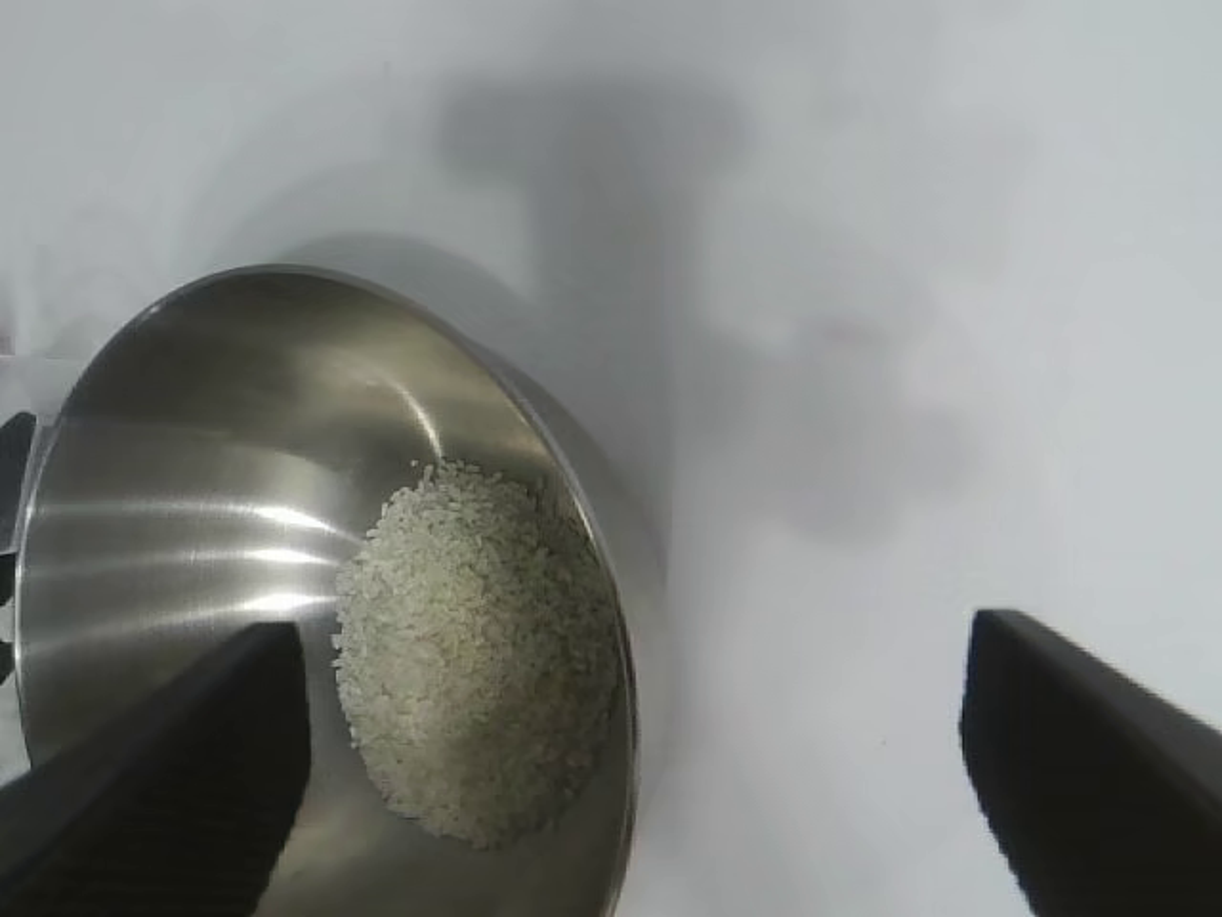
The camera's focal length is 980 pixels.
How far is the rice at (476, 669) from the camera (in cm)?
29.6
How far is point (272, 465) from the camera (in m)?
0.313
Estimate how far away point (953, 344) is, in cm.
25.7
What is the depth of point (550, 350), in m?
0.302
